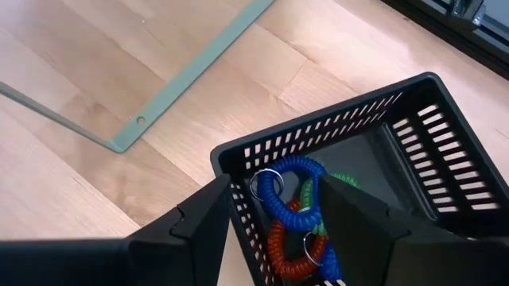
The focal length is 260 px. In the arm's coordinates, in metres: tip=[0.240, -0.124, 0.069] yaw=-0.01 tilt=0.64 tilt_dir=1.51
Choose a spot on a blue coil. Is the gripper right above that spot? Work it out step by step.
Blue coil: pixel (301, 222)
Going straight down, the gripper lands at: (265, 197)
Error right in the picture ≈ 0.020 m
Error up in the picture ≈ -0.016 m
Picture right, in the arm's axes = (cos(yaw), sin(yaw)) = (cos(-0.01), sin(-0.01)) = (1.000, -0.010)
Picture up, in the arm's axes = (-sin(yaw), cos(yaw)) = (0.010, 1.000)
Move = error right × picture right + error up × picture up = 0.020 × (1.000, -0.010) + (-0.016) × (0.010, 1.000) = (0.020, -0.016) m
New position = tip + move = (0.240, -0.124) + (0.020, -0.016) = (0.260, -0.140) m
Distance to move = √(0.020² + (-0.016)²) = 0.026 m
Lined up (within 0.02 m)? 0.026 ≥ 0.02, so no
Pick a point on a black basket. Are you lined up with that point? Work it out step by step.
Black basket: pixel (393, 137)
Going straight down, the gripper lands at: (265, 197)
Error right in the picture ≈ 0.105 m
Error up in the picture ≈ 0.048 m
Picture right, in the arm's axes = (cos(yaw), sin(yaw)) = (cos(-0.01), sin(-0.01)) = (1.000, -0.010)
Picture up, in the arm's axes = (-sin(yaw), cos(yaw)) = (0.010, 1.000)
Move = error right × picture right + error up × picture up = 0.105 × (1.000, -0.010) + 0.048 × (0.010, 1.000) = (0.105, 0.047) m
New position = tip + move = (0.240, -0.124) + (0.105, 0.047) = (0.345, -0.077) m
Distance to move = √(0.105² + 0.047²) = 0.115 m
Lined up (within 0.02 m)? 0.115 ≥ 0.02, so no
